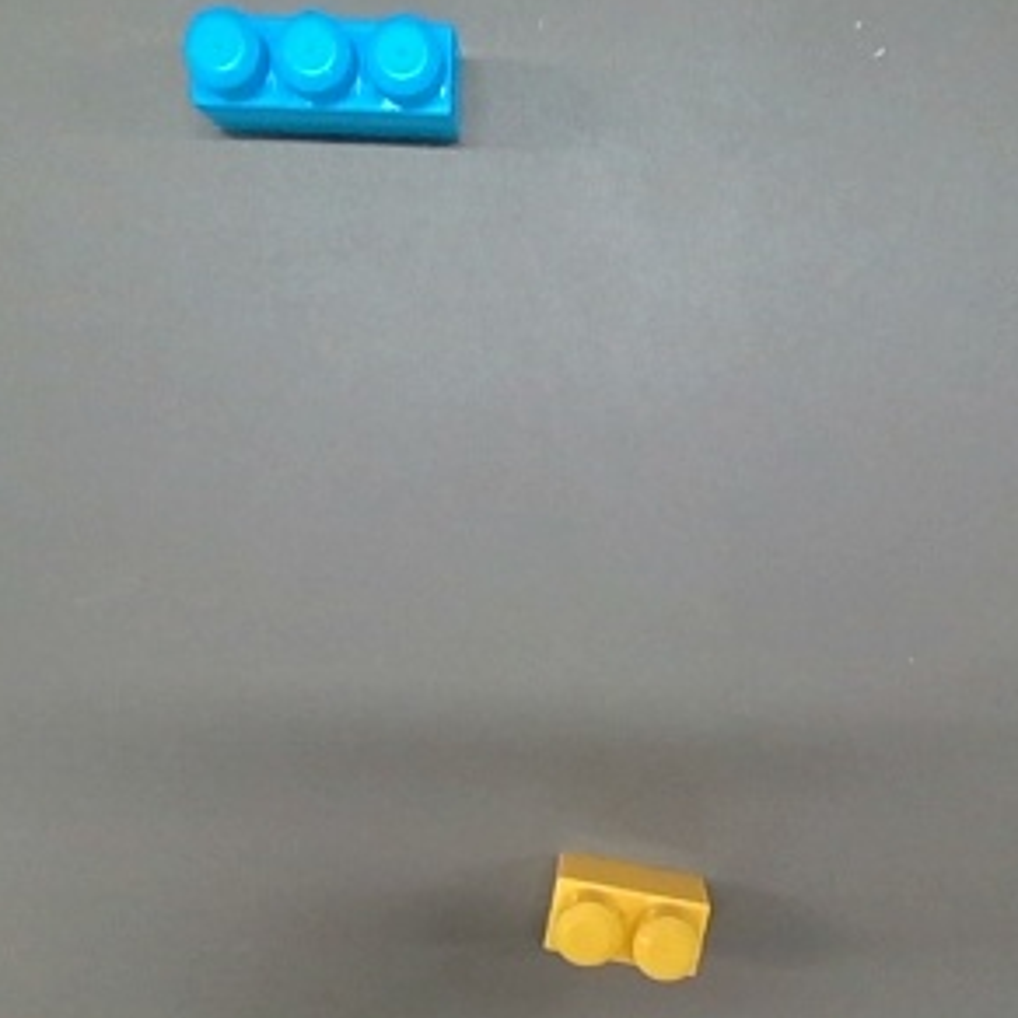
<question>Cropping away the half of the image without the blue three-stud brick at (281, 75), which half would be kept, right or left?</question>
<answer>left</answer>
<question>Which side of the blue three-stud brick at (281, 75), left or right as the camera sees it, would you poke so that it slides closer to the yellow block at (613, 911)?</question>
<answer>left</answer>
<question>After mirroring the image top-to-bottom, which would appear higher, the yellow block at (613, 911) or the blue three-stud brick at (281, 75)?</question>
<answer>the yellow block</answer>
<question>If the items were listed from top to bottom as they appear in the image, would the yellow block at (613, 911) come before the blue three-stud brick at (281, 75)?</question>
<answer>no</answer>
